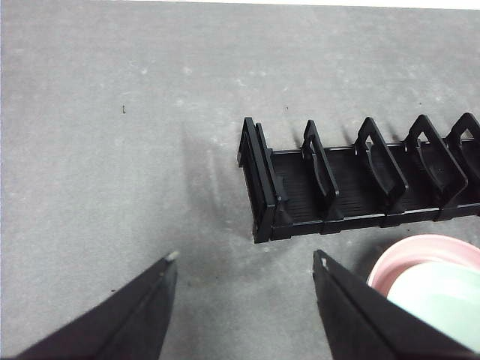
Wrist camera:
From the camera's view, the hand is located, with respect to the pink plate at x=417, y=249, on the left.
In image terms, the vertical direction the pink plate at x=417, y=249 must move to reach the black rack at x=312, y=189 is up.
From the camera's view, relative to the pink plate at x=417, y=249, the black rack at x=312, y=189 is on the left.
